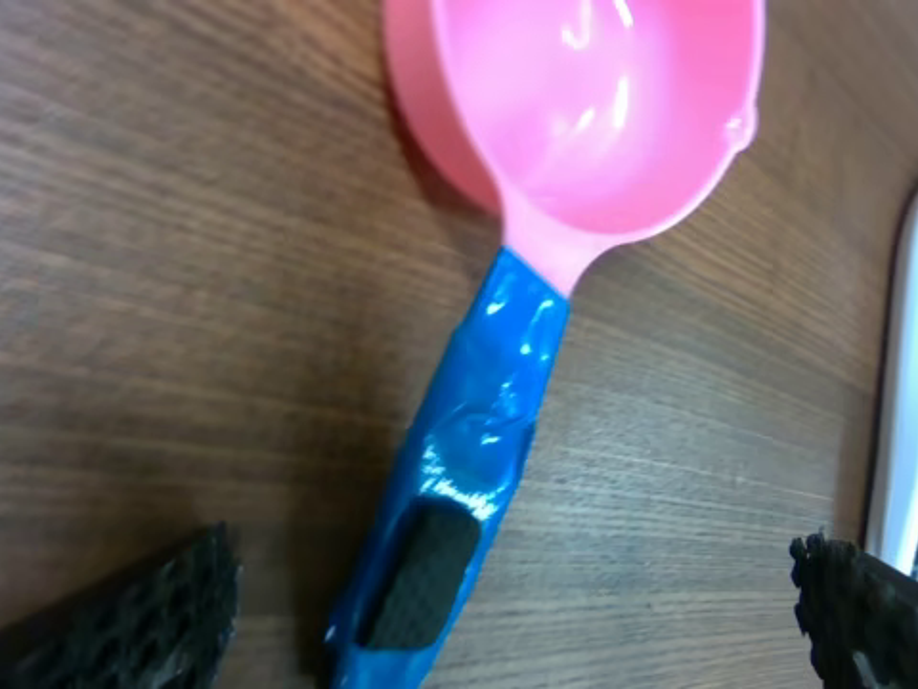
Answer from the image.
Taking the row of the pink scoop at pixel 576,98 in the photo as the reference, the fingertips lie below it.
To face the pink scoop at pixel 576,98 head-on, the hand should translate 11 mm to the right and 61 mm up.
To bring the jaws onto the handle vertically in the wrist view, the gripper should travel 10 mm up.
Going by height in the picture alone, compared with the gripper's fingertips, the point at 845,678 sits lower.
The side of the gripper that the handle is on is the left.
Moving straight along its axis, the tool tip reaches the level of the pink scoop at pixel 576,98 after 81 mm.
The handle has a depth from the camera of 101 mm.
